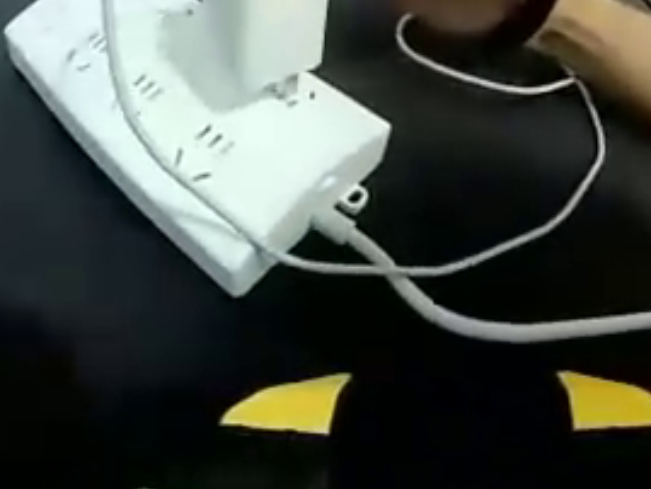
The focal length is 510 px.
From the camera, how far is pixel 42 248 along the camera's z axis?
19.6 centimetres

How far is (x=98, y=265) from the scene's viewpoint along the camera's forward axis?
19.7 cm

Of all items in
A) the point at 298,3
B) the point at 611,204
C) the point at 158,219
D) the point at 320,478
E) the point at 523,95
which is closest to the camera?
the point at 320,478

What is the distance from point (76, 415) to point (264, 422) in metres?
0.112

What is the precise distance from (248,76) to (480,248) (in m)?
0.125

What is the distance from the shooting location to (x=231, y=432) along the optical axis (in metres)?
0.088

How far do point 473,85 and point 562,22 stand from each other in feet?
0.225

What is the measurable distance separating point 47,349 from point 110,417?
36mm

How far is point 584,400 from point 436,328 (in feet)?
0.356

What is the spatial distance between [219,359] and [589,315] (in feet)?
0.520

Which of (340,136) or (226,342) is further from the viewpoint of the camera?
(340,136)

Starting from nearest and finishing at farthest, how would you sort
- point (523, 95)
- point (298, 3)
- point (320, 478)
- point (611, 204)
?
1. point (320, 478)
2. point (298, 3)
3. point (611, 204)
4. point (523, 95)

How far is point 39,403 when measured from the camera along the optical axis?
0.535 feet

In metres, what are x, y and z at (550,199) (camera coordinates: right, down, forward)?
(0.115, -0.021, 0.245)

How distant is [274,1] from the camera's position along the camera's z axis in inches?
6.51

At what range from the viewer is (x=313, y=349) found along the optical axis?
191 mm

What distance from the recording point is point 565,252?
8.95 inches

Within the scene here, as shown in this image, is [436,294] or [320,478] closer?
[320,478]

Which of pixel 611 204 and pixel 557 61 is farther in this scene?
pixel 557 61

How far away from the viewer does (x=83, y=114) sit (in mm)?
203

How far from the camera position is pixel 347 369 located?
188 millimetres

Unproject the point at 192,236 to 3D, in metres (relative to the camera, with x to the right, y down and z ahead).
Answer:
(-0.049, -0.002, 0.185)

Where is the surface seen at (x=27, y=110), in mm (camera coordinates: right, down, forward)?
(-163, -61, 235)
